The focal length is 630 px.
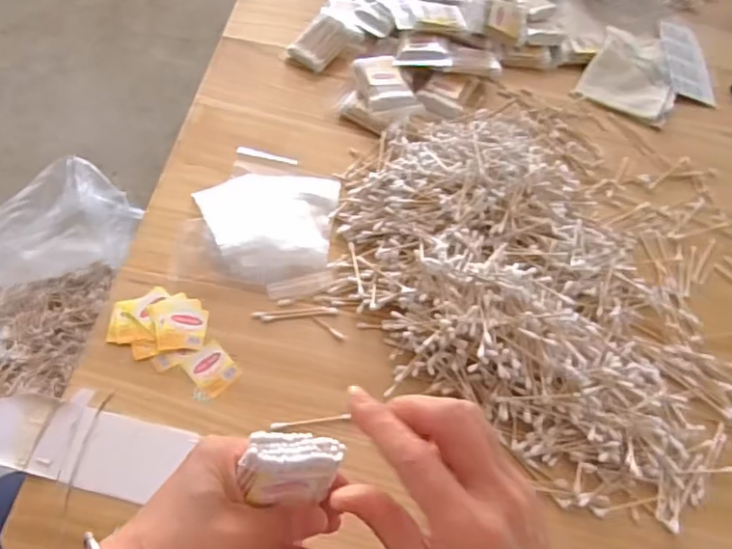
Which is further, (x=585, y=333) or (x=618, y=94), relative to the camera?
(x=618, y=94)

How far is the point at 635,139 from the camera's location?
76.5 centimetres

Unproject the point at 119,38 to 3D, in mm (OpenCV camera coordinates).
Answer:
(-641, -614, 1534)

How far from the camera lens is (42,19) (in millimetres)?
1578

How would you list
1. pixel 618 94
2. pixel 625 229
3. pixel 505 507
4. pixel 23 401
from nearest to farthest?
pixel 505 507, pixel 23 401, pixel 625 229, pixel 618 94

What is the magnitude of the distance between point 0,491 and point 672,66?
87.9 cm

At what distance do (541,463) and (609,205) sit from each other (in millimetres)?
297

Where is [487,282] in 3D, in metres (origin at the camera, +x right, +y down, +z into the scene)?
(0.100, 0.006, 0.566)

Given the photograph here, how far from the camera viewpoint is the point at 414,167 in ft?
2.133

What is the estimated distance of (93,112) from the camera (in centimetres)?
136.2

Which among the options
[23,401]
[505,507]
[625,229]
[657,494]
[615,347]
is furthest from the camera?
[625,229]

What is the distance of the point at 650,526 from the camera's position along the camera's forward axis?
533 millimetres

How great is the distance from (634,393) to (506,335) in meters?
0.117

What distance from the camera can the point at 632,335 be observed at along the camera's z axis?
617mm

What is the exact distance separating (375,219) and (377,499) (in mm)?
360

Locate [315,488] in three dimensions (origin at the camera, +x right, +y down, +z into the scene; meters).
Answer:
(-0.029, 0.118, 0.349)

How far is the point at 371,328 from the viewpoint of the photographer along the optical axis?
58.6 centimetres

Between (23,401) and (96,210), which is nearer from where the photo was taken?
(23,401)

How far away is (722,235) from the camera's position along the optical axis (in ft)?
2.302

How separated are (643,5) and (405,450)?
2.721ft

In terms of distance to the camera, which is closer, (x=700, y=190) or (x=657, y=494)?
(x=657, y=494)

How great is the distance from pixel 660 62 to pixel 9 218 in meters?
0.930

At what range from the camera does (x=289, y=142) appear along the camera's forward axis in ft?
2.300
